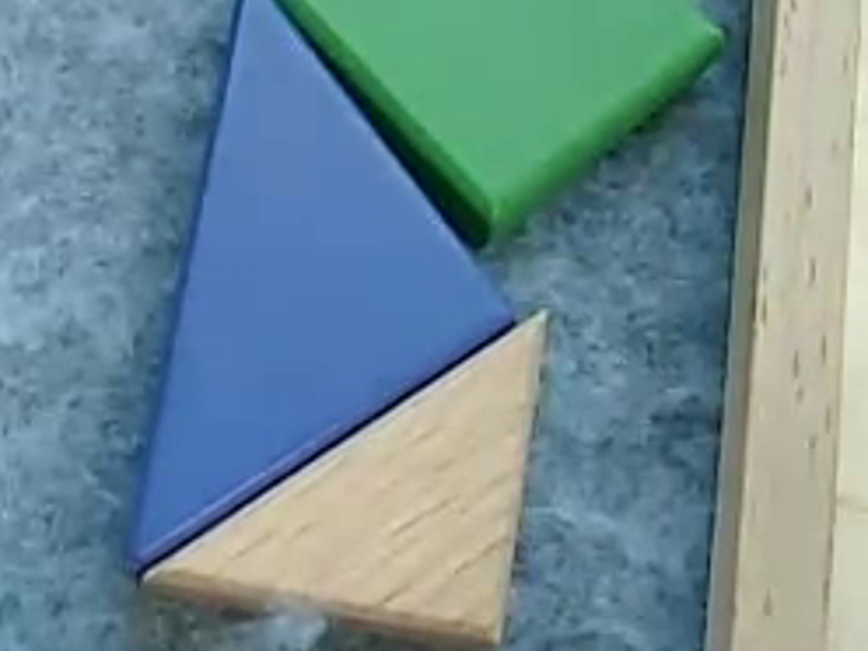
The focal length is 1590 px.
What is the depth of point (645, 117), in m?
0.17
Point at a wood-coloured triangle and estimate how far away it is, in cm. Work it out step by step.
Position in the image: (404, 516)
Edge pixels: (341, 445), (475, 646)
Size in the image = √((475 − 341)² + (646 − 445)²) = 242 px
Physical size ≈ 2.2 cm
Depth = focal length × physical size / size in the image = 1590 × 2.2 / 242 = 14.5 cm
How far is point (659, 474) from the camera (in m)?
0.15
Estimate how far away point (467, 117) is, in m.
0.16
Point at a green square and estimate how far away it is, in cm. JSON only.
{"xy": [498, 26], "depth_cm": 16.0}
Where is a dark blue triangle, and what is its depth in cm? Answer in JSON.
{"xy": [309, 281], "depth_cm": 15.2}
